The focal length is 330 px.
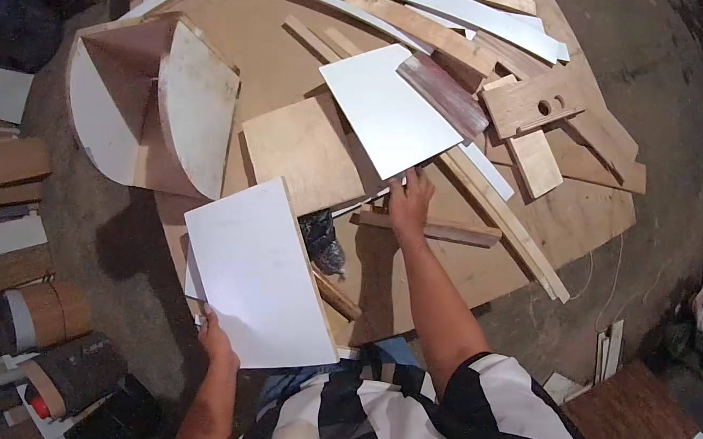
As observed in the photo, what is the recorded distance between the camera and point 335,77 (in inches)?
24.59

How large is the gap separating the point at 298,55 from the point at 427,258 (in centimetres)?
53.4

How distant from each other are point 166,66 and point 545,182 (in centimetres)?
78.9

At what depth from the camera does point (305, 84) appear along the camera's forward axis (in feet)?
2.31

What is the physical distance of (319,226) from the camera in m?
0.68

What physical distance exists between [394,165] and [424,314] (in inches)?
11.28

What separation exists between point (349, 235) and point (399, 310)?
0.20 meters

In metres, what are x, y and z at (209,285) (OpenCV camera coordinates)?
(-0.292, 0.143, 0.628)

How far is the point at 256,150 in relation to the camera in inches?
26.82

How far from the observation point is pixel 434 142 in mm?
642

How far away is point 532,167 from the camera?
0.65 metres

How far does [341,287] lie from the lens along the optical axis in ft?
2.35

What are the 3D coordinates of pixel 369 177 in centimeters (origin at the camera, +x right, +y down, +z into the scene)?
(3.8, -8.9, 69.0)

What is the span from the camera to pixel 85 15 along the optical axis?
1525 millimetres

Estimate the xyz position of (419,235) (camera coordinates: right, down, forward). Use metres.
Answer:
(0.121, 0.029, 0.573)

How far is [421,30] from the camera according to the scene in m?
0.65

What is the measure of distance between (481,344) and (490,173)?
0.39 metres

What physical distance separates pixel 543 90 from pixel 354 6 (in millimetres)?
497
